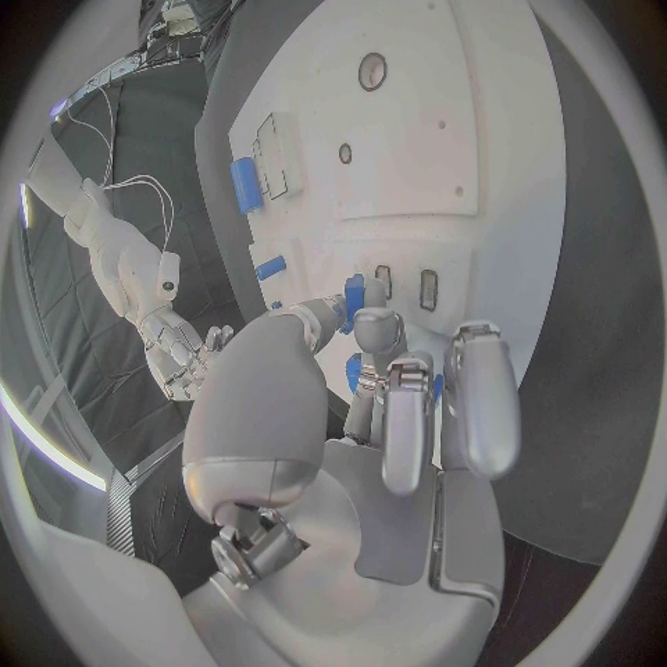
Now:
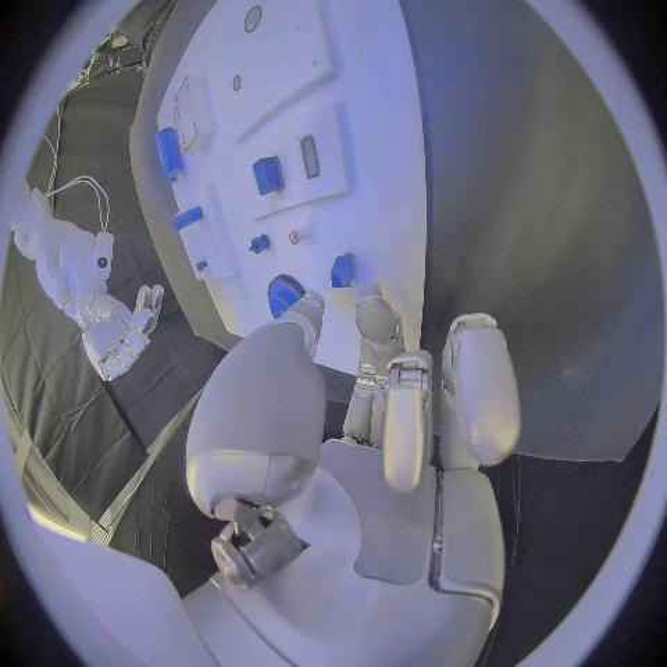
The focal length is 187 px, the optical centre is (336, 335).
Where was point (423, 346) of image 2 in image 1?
hidden
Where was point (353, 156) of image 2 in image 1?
[472, 305]
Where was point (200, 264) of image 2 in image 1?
[275, 304]
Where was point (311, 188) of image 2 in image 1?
[422, 315]
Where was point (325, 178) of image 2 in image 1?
[440, 316]
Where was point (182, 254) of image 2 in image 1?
[249, 272]
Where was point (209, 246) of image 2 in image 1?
[286, 293]
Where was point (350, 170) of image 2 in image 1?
[465, 316]
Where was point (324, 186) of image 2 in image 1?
[436, 322]
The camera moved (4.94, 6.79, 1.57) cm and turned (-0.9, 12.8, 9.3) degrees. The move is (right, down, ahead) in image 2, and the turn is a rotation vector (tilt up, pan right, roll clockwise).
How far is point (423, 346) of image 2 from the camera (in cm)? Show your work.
Match in image 1: hidden, so can't triangulate
Depth by eye ≈ 16.1 cm
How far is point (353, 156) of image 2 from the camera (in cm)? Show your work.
Match in image 1: (472, 305)
Lens distortion: too large to triangulate
Depth by eye ≈ 10.5 cm
